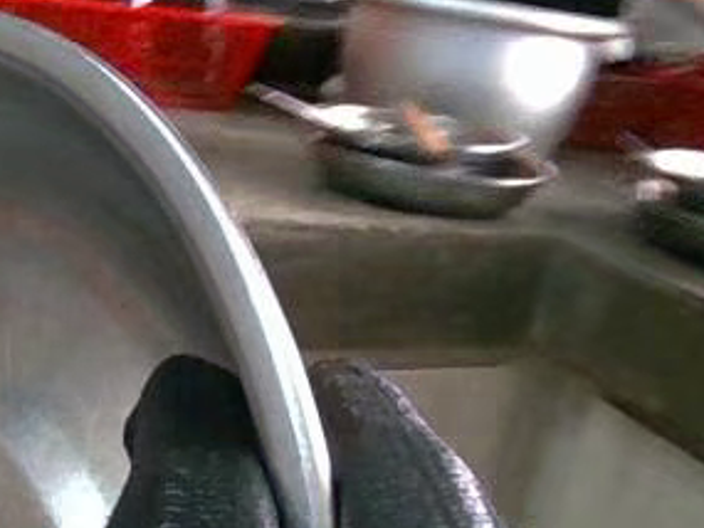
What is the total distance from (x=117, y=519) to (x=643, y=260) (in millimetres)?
559

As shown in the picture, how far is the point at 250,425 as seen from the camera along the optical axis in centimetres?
7.8

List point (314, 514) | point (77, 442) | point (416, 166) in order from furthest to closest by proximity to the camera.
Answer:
1. point (416, 166)
2. point (77, 442)
3. point (314, 514)

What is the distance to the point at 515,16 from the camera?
2.567 ft

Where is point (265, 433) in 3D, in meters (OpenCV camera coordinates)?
(-0.006, 0.013, 0.074)

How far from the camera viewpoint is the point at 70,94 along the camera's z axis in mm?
96

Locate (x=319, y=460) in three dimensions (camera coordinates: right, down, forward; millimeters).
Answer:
(-2, 14, 73)

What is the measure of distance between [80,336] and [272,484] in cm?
6.5

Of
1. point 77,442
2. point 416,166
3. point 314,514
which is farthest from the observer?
point 416,166

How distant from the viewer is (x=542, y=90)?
32.50 inches

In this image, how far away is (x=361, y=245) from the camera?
569mm

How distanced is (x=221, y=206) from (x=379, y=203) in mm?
542

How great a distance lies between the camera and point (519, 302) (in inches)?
25.18

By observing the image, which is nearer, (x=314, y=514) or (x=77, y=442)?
(x=314, y=514)

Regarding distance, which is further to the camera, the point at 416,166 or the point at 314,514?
the point at 416,166

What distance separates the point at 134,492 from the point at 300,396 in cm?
1.4

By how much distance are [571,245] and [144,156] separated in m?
0.556

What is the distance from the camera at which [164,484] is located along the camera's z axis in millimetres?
70

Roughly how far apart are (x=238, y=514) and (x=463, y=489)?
16 mm

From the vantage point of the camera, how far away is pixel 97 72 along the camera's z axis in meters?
0.095

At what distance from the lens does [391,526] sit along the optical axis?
0.069m

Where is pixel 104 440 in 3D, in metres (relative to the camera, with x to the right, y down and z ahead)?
(-0.031, 0.023, 0.125)
